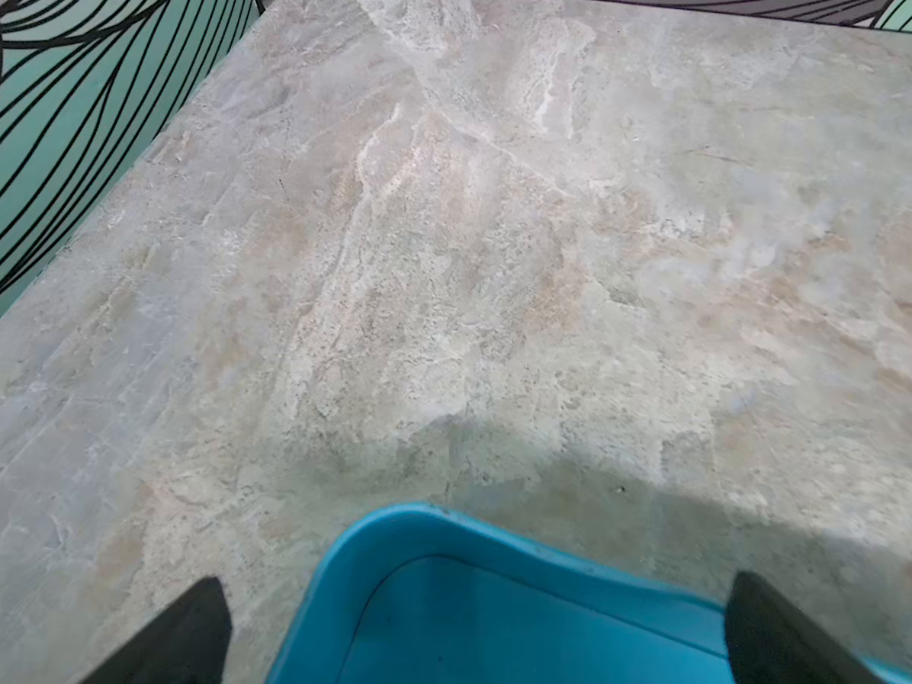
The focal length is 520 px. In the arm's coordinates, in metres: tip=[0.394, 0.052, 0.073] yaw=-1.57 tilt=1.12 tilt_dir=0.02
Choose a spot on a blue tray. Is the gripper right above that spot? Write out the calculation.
Blue tray: at (459, 634)
Spot straight below the gripper: (480, 643)
Offset right in the image ≈ -0.006 m
Offset up in the image ≈ 0.002 m
Image right, in the arm's axes = (cos(yaw), sin(yaw)) = (cos(-1.57), sin(-1.57)) = (0.001, -1.000)
Image up, in the arm's axes = (-sin(yaw), cos(yaw)) = (1.000, 0.001)
Move = offset right * image right + offset up * image up = -0.006 * (0.001, -1.000) + 0.002 * (1.000, 0.001) = (0.002, 0.006) m
New position = tip + move = (0.394, 0.052) + (0.002, 0.006) = (0.396, 0.058) m
Distance to move = sqrt(0.002^2 + 0.006^2) = 0.006 m
Lined up (within 0.02 m)? 0.006 < 0.02, so yes
